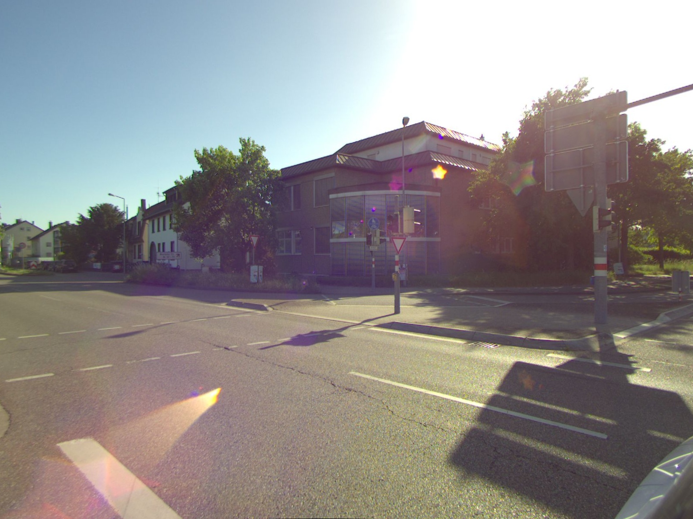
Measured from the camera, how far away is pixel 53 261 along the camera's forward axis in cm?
5609

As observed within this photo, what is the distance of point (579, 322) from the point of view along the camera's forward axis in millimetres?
10814

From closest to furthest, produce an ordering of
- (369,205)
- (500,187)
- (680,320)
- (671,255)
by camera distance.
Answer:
(680,320), (500,187), (369,205), (671,255)

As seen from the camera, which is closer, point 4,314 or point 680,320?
point 4,314

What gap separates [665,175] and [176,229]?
35661 millimetres

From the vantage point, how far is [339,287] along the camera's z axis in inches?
874

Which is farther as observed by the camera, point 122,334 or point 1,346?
point 122,334

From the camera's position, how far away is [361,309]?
12.8 m

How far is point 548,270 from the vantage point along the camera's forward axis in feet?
98.5

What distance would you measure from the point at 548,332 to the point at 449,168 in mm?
27192

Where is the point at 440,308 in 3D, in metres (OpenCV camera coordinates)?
(2.86, 1.45, 13.38)

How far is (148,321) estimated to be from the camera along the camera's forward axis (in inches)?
387

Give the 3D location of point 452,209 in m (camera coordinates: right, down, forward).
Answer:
(8.26, -3.80, 34.23)

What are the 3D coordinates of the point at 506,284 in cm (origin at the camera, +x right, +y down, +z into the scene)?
(896, 137, 2477)

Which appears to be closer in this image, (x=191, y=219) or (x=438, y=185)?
(x=438, y=185)

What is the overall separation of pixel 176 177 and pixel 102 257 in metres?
33.5

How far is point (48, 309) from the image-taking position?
12037 millimetres

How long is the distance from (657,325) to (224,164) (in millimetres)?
28544

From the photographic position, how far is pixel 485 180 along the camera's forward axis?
29.6 metres

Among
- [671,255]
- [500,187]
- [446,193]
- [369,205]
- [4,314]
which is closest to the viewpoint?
[4,314]

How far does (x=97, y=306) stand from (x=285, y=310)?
229 inches

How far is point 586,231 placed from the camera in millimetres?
34040

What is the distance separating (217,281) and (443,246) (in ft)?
59.0
